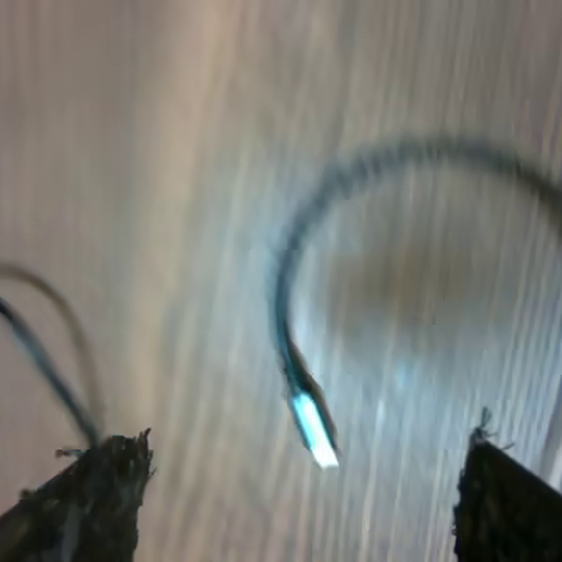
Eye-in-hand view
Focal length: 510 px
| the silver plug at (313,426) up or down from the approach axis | down |
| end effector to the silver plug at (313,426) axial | 3 in |
